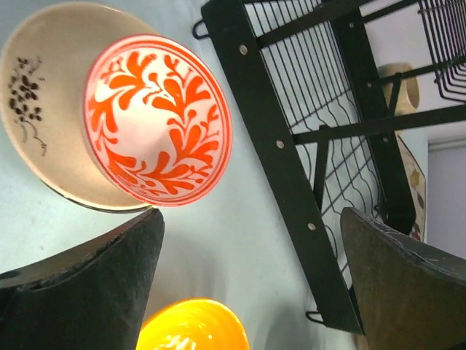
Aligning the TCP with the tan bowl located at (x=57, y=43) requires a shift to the left.
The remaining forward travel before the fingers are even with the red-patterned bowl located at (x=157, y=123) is 11.4 cm.
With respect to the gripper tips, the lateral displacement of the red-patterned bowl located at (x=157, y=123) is 7.5 cm left.
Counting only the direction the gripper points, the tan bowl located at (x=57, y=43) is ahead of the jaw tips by 12.3 cm.
